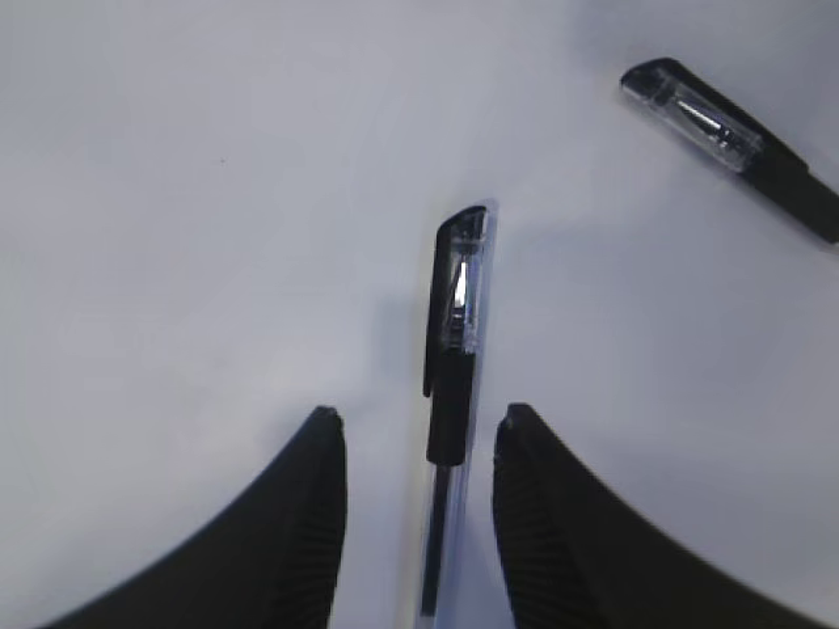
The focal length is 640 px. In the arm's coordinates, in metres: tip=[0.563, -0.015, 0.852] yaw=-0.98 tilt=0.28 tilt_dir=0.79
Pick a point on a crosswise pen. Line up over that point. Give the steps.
Crosswise pen: at (454, 354)
Spot straight below the gripper: (423, 357)
Offset right in the picture ≈ 0.008 m
Offset up in the picture ≈ 0.002 m
Picture right, in the arm's axes = (cos(yaw), sin(yaw)) = (cos(-0.98), sin(-0.98)) = (0.557, -0.830)
Picture up, in the arm's axes = (-sin(yaw), cos(yaw)) = (0.830, 0.557)
Move = offset right × picture right + offset up × picture up = 0.008 × (0.557, -0.830) + 0.002 × (0.830, 0.557) = (0.006, -0.006) m
Goal = tip + move = (0.563, -0.015) + (0.006, -0.006) = (0.569, -0.021) m
Distance to move = √(0.006² + (-0.006)²) = 0.008 m
Lined up before the move (within 0.02 m)? 0.008 < 0.02, so yes
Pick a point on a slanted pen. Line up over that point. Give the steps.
Slanted pen: at (734, 133)
Spot straight below the gripper: (423, 357)
Offset right in the picture ≈ 0.079 m
Offset up in the picture ≈ 0.058 m
Picture right, in the arm's axes = (cos(yaw), sin(yaw)) = (cos(-0.98), sin(-0.98)) = (0.557, -0.830)
Picture up, in the arm's axes = (-sin(yaw), cos(yaw)) = (0.830, 0.557)
Move = offset right × picture right + offset up × picture up = 0.079 × (0.557, -0.830) + 0.058 × (0.830, 0.557) = (0.092, -0.033) m
Goal = tip + move = (0.563, -0.015) + (0.092, -0.033) = (0.655, -0.048) m
Distance to move = √(0.092² + (-0.033)²) = 0.098 m
Lined up before the move (within 0.02 m)? 0.098 ≥ 0.02, so no
